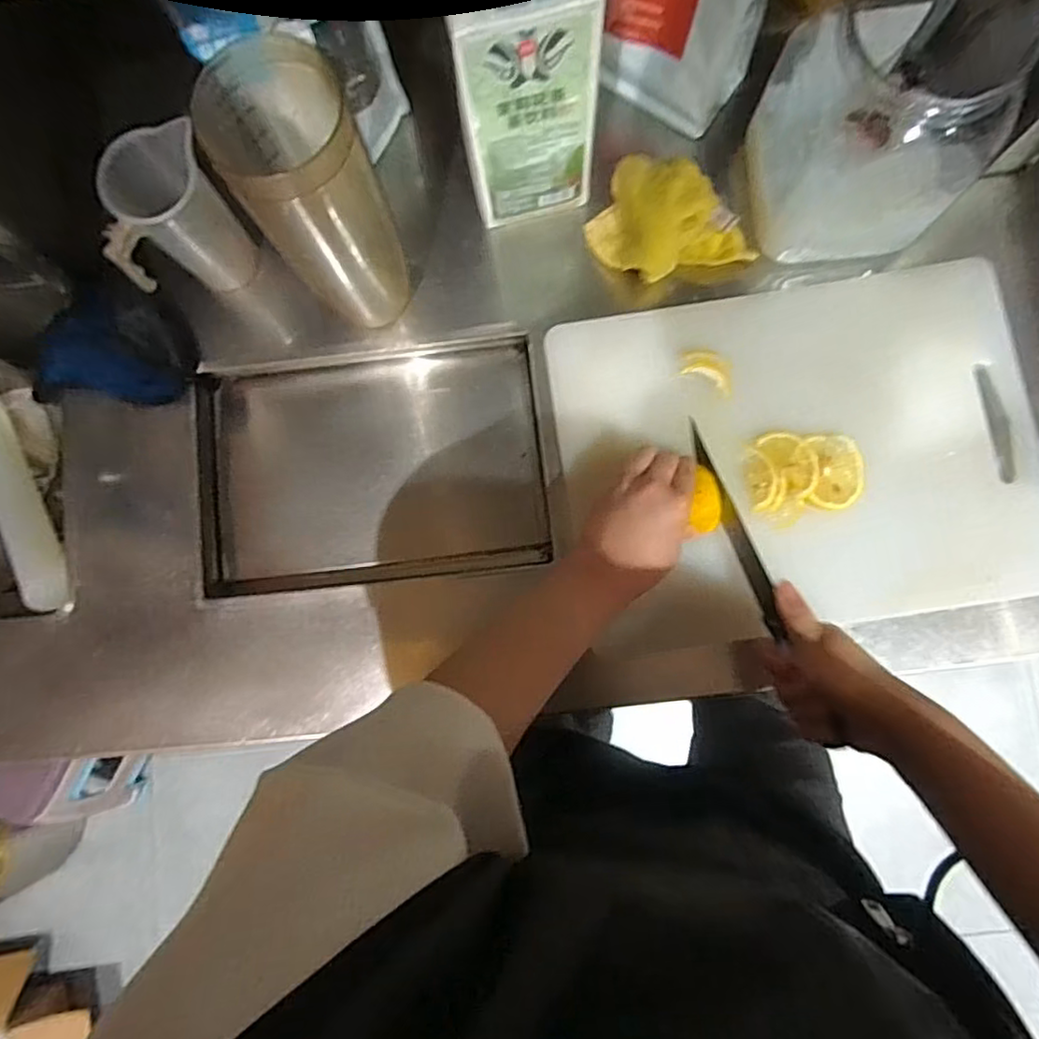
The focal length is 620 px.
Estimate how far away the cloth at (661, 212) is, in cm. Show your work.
Endpoints: (584, 233), (744, 234)
Actual span ~ 13.3 cm
Apparent span = sqrt((744 - 584)**2 + (234 - 233)**2) = 160 px
Distance = focal length * actual span / apparent span = 620 * 13.3 / 160 = 51.5 cm
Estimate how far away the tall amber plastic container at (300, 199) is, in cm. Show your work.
Endpoints: (251, 35), (369, 329)
Actual span ~ 23.5 cm
Apparent span = sqrt((369 - 251)**2 + (329 - 35)**2) = 317 px
Distance = focal length * actual span / apparent span = 620 * 23.5 / 317 = 46.0 cm
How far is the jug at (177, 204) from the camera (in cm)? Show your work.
Endpoints: (153, 126), (153, 290)
Actual span ~ 13.9 cm
Apparent span = 290 - 126 = 164 px
Distance = focal length * actual span / apparent span = 620 * 13.9 / 164 = 52.5 cm
